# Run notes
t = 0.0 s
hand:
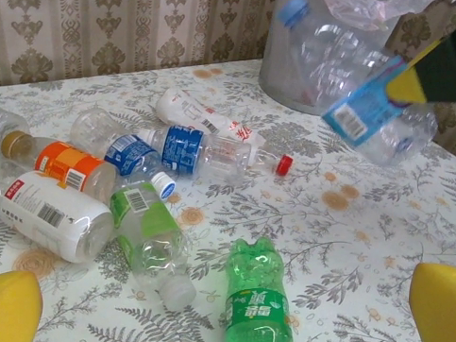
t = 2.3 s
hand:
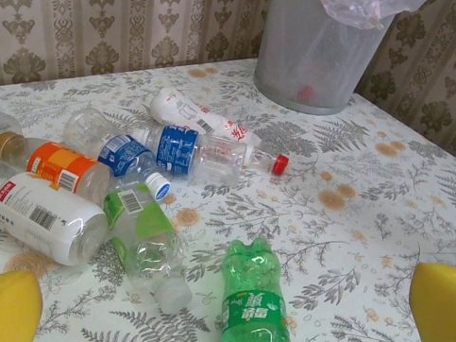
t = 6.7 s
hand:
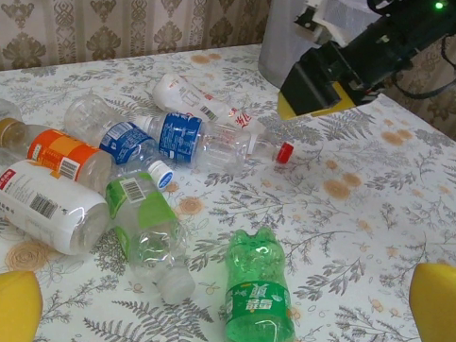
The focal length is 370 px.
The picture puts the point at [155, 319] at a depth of 35.2 cm.
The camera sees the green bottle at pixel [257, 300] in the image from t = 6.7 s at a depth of 32.2 cm.
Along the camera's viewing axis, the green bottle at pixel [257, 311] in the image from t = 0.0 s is 33.0 cm out.
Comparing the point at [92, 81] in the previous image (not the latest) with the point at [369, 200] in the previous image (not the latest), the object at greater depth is the point at [92, 81] in the previous image (not the latest).
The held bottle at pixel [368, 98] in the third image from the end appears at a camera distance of 36.4 cm.
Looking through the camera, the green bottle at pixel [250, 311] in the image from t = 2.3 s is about 32.6 cm away.
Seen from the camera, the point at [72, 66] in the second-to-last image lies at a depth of 67.5 cm.
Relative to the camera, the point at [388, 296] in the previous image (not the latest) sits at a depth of 44.3 cm.
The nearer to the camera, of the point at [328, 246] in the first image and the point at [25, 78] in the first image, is the point at [328, 246] in the first image.
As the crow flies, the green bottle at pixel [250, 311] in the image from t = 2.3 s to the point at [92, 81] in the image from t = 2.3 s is 53.1 cm.
